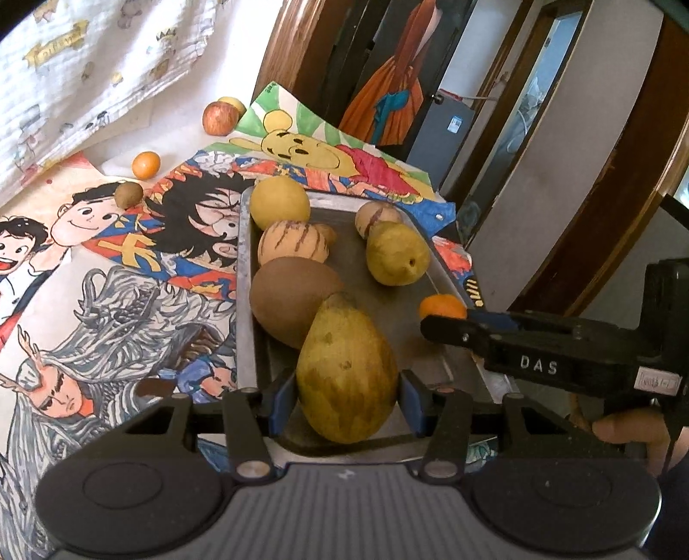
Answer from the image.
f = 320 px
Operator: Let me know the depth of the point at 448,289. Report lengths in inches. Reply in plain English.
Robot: The depth of the point at 448,289 is 11.8 inches.
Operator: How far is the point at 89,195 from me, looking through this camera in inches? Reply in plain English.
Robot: The point at 89,195 is at a depth of 9.5 inches.
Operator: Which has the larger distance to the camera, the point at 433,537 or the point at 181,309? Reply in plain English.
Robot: In terms of distance to the camera, between the point at 433,537 and the point at 181,309 the larger belongs to the point at 181,309.
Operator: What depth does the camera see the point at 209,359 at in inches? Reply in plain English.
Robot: The depth of the point at 209,359 is 6.8 inches.
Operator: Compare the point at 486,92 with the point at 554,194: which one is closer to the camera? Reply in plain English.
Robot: Of the point at 486,92 and the point at 554,194, the camera is closer to the point at 554,194.
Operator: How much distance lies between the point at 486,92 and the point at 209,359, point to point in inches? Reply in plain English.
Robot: The actual distance between the point at 486,92 and the point at 209,359 is close to 98.9 inches.
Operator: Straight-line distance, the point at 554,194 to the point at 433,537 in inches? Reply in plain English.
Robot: The point at 554,194 and the point at 433,537 sit about 52.9 inches from each other.
